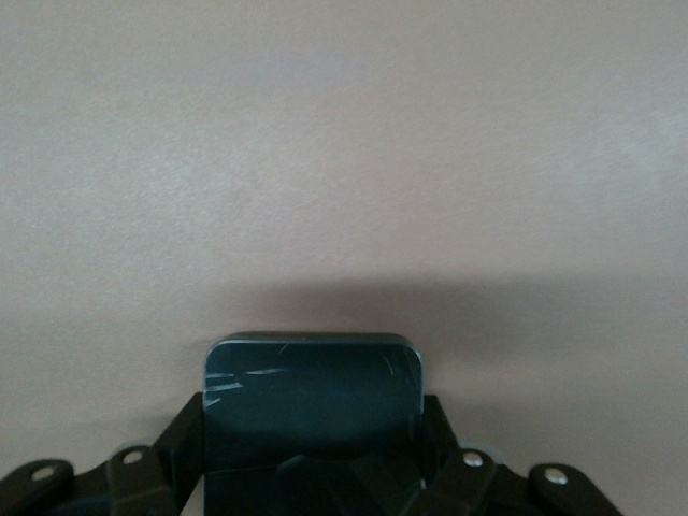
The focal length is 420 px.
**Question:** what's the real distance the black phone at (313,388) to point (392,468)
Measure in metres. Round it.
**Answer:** 0.04 metres.

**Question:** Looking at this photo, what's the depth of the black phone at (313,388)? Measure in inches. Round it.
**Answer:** 5 inches.

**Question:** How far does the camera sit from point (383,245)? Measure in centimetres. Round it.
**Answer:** 15 centimetres.

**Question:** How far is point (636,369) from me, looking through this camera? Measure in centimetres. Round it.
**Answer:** 16 centimetres.

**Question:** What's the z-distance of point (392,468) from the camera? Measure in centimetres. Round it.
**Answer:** 13 centimetres.

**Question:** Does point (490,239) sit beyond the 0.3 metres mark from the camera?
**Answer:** No.

